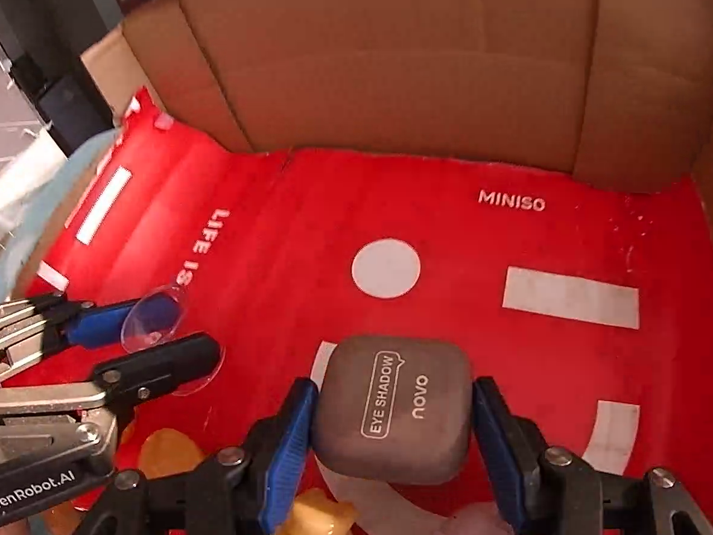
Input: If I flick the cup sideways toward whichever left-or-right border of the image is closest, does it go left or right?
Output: left
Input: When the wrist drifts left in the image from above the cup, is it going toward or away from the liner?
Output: away from
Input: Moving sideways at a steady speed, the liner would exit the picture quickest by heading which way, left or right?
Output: right
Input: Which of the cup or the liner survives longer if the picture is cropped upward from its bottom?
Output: the liner
